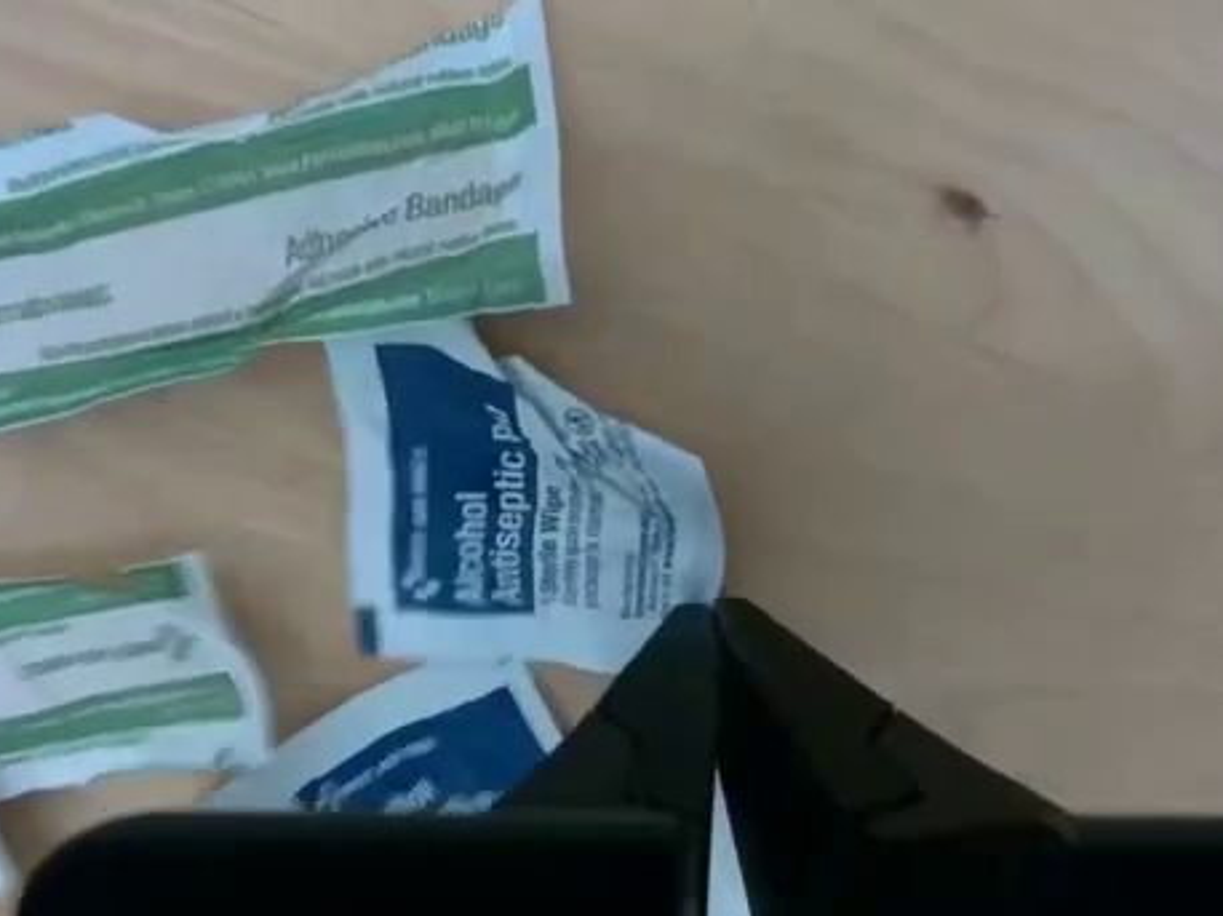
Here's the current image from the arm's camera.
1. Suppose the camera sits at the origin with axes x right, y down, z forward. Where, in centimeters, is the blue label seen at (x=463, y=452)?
[-2.1, -0.4, 10.5]
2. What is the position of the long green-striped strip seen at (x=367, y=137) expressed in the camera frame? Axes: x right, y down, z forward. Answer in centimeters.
[-2.9, -3.9, 9.5]
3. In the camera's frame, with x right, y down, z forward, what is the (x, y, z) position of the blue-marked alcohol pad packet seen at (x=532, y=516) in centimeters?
[-1.2, 0.4, 10.7]
